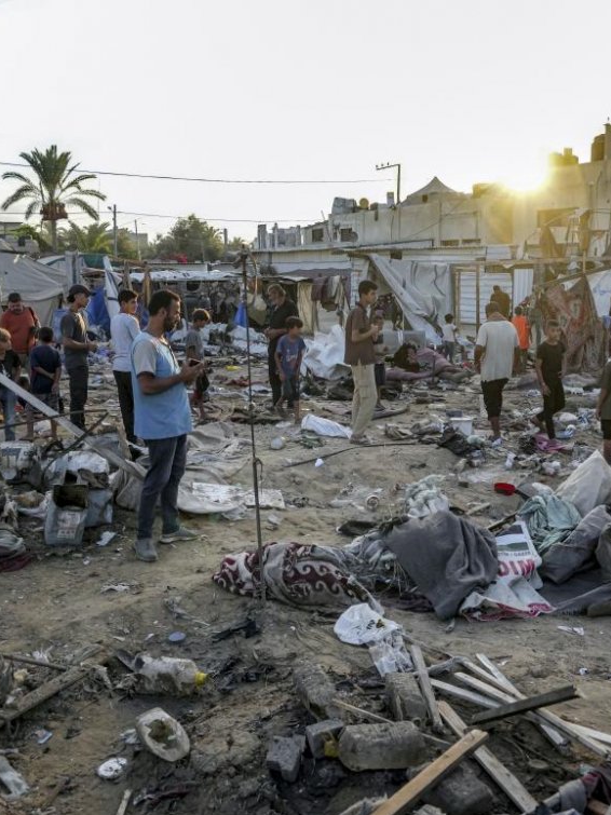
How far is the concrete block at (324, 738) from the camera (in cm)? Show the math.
Endpoints: (304, 731), (342, 731)
True size ≈ 14.8 cm
Size in the image = 342 - 304 = 38 px
Focal length ≈ 760 px
Distance from the camera = focal length · true size / size in the image = 760 · 14.8 / 38 = 296.0 cm
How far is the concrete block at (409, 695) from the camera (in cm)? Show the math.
Endpoints: (407, 672), (407, 720)
True size ≈ 20.9 cm
Size in the image = 720 - 672 = 48 px
Distance from the camera = focal length · true size / size in the image = 760 · 20.9 / 48 = 330.9 cm
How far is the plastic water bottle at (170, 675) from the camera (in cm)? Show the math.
Endpoints: (135, 672), (207, 679)
True size ≈ 34.8 cm
Size in the image = √((207 - 135)² + (679 - 672)²) = 72 px
Distance from the camera = focal length · true size / size in the image = 760 · 34.8 / 72 = 367.3 cm
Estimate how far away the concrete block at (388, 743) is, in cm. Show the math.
Endpoints: (337, 750), (427, 744)
True size ≈ 34.7 cm
Size in the image = √((427 - 337)² + (750 - 744)²) = 90 px
Distance from the camera = focal length · true size / size in the image = 760 · 34.7 / 90 = 293.0 cm
